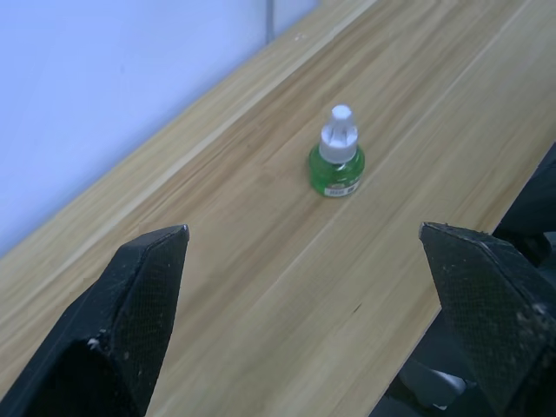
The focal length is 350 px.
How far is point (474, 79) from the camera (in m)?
0.331
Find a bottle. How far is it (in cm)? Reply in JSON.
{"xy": [336, 160], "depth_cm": 24.5}
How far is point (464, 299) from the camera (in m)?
0.081
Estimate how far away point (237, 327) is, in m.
0.244
